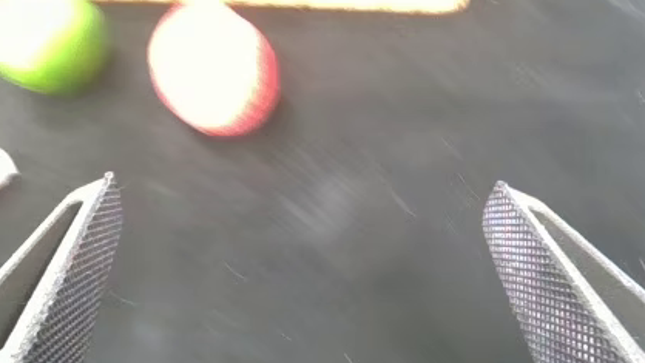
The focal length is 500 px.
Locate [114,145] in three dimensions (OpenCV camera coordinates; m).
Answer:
(-0.142, -0.025, 0.332)

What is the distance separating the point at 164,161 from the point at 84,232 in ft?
0.747

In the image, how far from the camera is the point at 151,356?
251 mm

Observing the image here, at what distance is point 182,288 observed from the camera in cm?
27.4

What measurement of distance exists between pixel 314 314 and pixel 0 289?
0.196 metres

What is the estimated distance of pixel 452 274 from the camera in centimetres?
28.4

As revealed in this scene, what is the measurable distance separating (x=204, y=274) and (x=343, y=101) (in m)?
0.156

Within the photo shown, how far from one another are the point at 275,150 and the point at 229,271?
3.54 inches

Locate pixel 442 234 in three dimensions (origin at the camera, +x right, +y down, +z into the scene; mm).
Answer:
(68, 31, 298)

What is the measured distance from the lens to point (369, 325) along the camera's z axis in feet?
0.872

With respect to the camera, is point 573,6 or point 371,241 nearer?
point 371,241

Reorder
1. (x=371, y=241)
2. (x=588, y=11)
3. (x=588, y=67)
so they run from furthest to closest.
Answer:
(x=588, y=11)
(x=588, y=67)
(x=371, y=241)

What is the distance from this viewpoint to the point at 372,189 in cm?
31.5

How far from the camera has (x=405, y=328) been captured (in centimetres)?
26.5

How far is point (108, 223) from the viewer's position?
0.116 metres

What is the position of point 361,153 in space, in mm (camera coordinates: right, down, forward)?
(24, -17, 330)

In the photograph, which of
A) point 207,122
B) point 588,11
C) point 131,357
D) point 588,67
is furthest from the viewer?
point 588,11

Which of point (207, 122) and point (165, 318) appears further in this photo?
point (207, 122)

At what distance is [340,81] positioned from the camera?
368mm

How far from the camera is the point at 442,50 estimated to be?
1.262 feet

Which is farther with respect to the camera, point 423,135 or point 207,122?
point 423,135

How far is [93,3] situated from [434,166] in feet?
1.035

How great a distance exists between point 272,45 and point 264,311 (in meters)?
0.213
